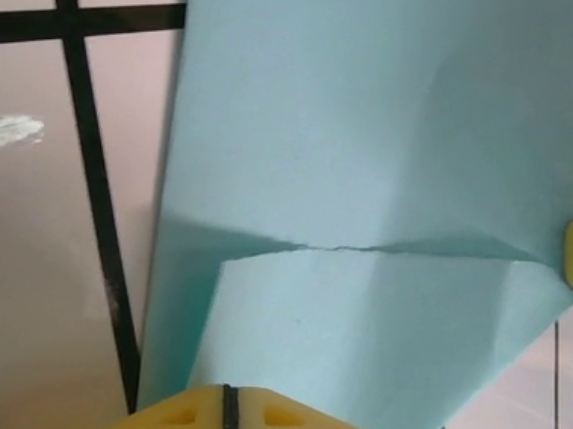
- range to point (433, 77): 0.152 metres
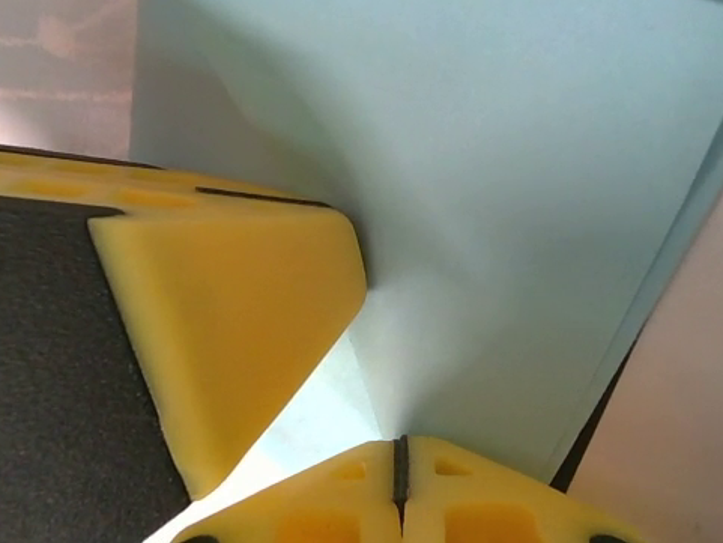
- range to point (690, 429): 0.069 metres
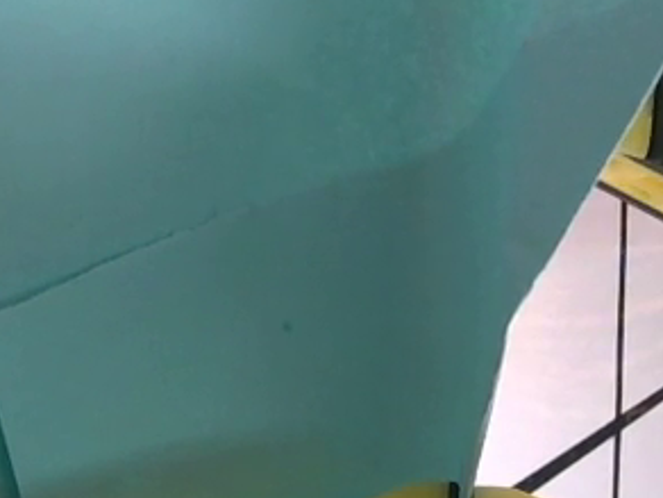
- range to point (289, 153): 0.114 metres
